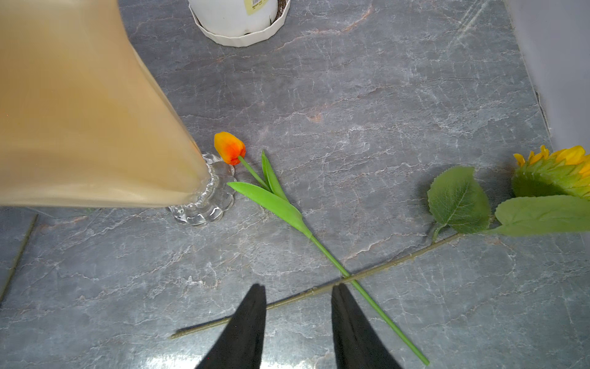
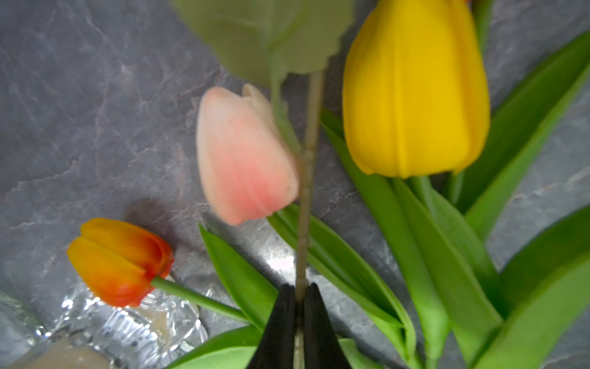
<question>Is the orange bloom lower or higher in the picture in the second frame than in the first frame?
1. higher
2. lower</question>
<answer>2</answer>
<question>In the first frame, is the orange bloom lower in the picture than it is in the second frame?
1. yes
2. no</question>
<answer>2</answer>
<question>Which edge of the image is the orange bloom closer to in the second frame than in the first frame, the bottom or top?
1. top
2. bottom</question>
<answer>2</answer>
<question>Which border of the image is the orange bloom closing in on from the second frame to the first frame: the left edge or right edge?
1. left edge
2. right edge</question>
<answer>2</answer>
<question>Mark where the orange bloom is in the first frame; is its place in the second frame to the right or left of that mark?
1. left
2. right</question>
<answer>1</answer>
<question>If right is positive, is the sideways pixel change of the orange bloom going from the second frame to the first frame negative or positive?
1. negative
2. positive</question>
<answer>2</answer>
